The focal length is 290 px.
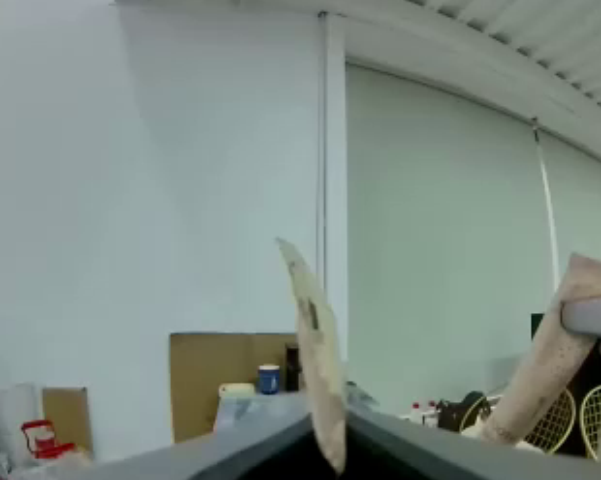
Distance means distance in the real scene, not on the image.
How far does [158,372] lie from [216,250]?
1.700ft

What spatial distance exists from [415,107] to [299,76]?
0.779 meters

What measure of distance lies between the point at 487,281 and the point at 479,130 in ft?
3.472

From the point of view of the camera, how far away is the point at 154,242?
42.72 inches

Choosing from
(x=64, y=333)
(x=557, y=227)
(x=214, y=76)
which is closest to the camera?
(x=64, y=333)

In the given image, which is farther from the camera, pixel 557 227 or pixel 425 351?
pixel 557 227

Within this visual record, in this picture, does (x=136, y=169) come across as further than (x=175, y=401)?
Yes

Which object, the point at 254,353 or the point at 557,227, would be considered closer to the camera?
the point at 254,353

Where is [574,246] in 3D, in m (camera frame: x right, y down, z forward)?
(2.243, 0.000, 1.825)

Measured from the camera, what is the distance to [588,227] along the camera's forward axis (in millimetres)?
1929

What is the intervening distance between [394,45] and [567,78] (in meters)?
1.713

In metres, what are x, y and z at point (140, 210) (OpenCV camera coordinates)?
(-0.630, -0.126, 1.097)

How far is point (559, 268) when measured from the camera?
1.729 m

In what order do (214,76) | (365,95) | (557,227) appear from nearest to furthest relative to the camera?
1. (214,76)
2. (365,95)
3. (557,227)

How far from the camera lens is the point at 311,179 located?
1266 mm

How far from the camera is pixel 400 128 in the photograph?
160.6 centimetres

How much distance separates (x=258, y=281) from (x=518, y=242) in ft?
5.602

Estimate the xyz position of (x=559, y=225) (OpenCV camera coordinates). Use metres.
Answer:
(2.025, -0.165, 1.814)

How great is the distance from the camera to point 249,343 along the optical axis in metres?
1.050

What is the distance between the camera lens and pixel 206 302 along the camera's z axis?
3.537ft

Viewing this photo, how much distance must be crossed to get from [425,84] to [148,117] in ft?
5.426

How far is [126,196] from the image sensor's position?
109.7 centimetres

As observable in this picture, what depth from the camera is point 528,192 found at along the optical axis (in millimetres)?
1781
